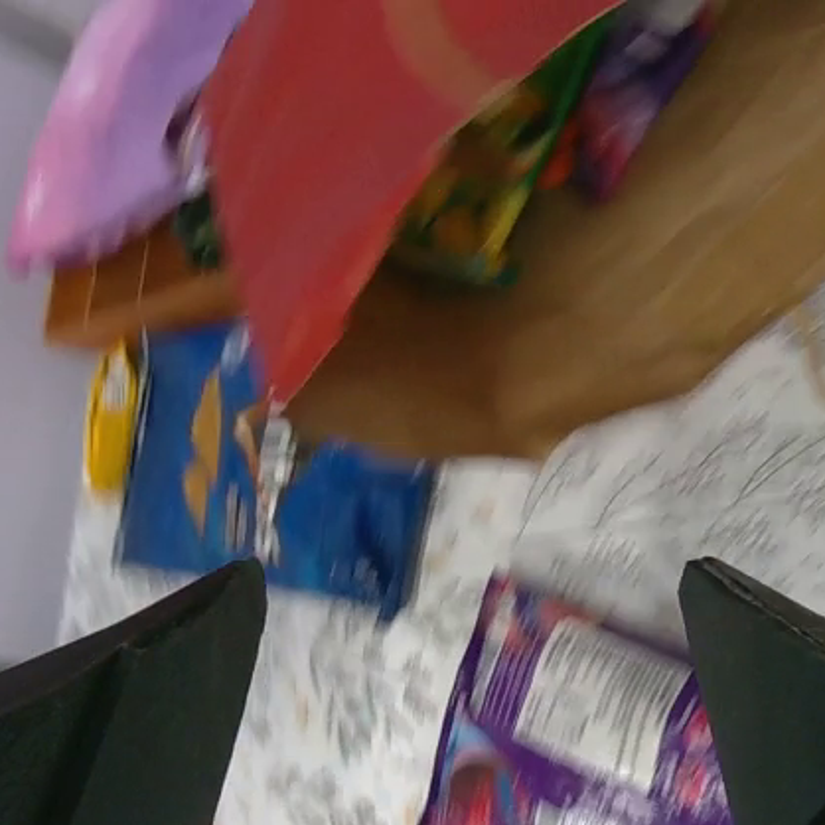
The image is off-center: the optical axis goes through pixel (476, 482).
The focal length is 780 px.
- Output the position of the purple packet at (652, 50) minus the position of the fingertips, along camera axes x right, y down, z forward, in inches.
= [3.0, -8.1, 7.2]
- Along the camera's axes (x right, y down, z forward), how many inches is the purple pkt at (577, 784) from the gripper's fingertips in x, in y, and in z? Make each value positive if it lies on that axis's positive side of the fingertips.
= [1.5, 3.8, 5.7]
